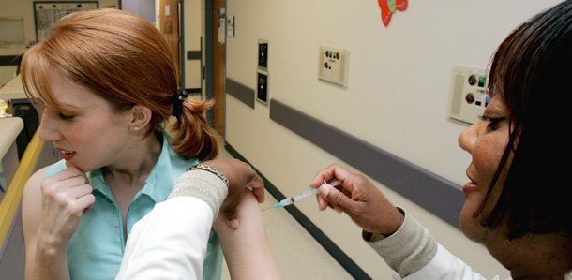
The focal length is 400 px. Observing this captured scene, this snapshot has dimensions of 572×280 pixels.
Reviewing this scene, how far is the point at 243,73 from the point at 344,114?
1.94 metres

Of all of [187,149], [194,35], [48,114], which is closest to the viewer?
[48,114]

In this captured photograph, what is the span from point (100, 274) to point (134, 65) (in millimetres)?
597

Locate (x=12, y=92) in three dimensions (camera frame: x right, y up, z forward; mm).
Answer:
(-1962, 343, 2875)

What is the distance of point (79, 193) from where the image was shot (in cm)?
107

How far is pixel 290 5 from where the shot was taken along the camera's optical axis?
3.15 metres

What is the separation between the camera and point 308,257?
2.82 m

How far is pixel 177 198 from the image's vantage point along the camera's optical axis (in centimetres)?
83

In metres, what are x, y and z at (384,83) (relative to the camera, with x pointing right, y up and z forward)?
(0.54, 0.31, 2.19)

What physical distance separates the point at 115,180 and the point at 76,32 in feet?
1.55

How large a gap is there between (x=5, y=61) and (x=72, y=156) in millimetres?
6044

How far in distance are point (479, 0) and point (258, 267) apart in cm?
136

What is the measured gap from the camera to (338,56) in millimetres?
2527

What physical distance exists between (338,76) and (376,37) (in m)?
0.41

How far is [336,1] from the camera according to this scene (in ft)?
8.29

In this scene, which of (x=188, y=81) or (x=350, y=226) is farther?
(x=188, y=81)

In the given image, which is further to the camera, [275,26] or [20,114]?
[275,26]

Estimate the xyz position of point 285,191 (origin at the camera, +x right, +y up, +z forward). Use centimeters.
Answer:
(0, -45, 347)

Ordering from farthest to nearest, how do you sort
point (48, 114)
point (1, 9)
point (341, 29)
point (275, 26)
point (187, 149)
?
point (1, 9) → point (275, 26) → point (341, 29) → point (187, 149) → point (48, 114)

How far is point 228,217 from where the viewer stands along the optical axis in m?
1.17

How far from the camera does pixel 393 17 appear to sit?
6.86ft

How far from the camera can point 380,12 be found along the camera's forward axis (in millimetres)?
2170

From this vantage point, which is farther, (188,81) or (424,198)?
(188,81)
